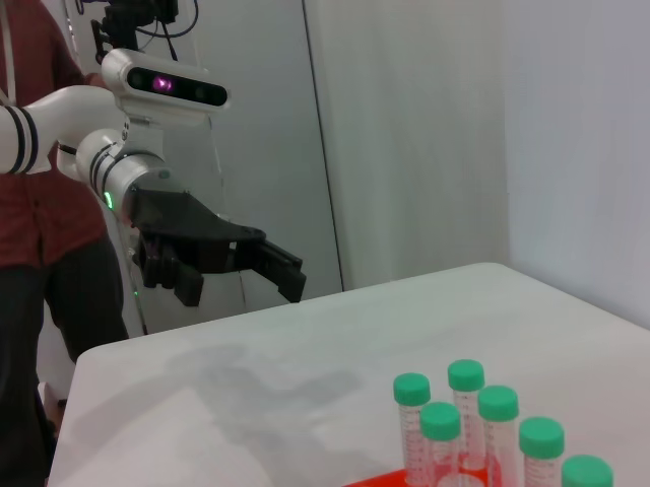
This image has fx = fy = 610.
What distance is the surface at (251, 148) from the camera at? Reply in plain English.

The surface at (251, 148) lies at roughly 210.8 centimeters from the camera.

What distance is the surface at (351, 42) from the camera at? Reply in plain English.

The surface at (351, 42) lies at roughly 177.7 centimeters from the camera.

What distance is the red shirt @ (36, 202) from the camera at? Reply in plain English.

The red shirt @ (36, 202) lies at roughly 125.0 centimeters from the camera.

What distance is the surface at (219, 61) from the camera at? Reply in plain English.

The surface at (219, 61) lies at roughly 201.2 centimeters from the camera.

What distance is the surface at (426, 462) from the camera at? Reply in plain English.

The surface at (426, 462) lies at roughly 34.9 centimeters from the camera.

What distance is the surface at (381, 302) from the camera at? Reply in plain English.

The surface at (381, 302) lies at roughly 82.1 centimeters from the camera.

